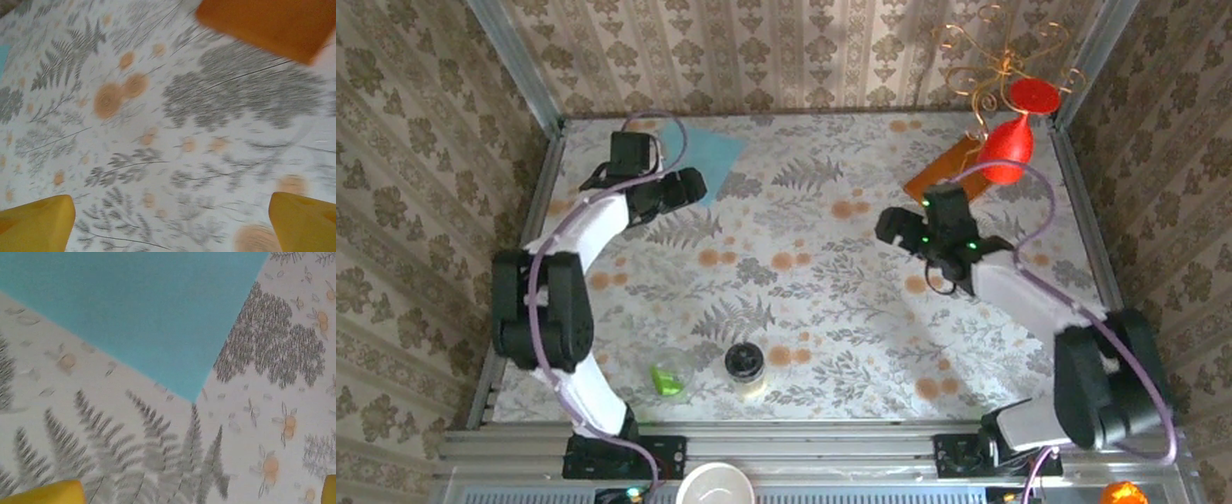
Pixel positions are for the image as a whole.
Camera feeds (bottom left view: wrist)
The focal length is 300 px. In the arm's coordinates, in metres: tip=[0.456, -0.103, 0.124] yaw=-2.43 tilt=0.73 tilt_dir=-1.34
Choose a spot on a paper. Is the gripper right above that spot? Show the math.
Paper: at (117, 274)
Going straight down, the gripper lands at: (138, 465)
Error right in the image: about -0.018 m
Error up in the image: about 0.123 m
Image right, in the arm's axes = (cos(yaw), sin(yaw)) = (cos(-2.43), sin(-2.43)) = (-0.757, -0.653)
Image up, in the arm's axes = (-sin(yaw), cos(yaw)) = (0.653, -0.757)
Move = error right * image right + error up * image up = -0.018 * (-0.757, -0.653) + 0.123 * (0.653, -0.757) = (0.094, -0.081) m
Goal = tip + move = (0.456, -0.103) + (0.094, -0.081) = (0.550, -0.184) m
Distance to move = sqrt(0.094^2 + (-0.081)^2) = 0.124 m
Lined up (within 0.02 m)? 0.124 >= 0.02, so no
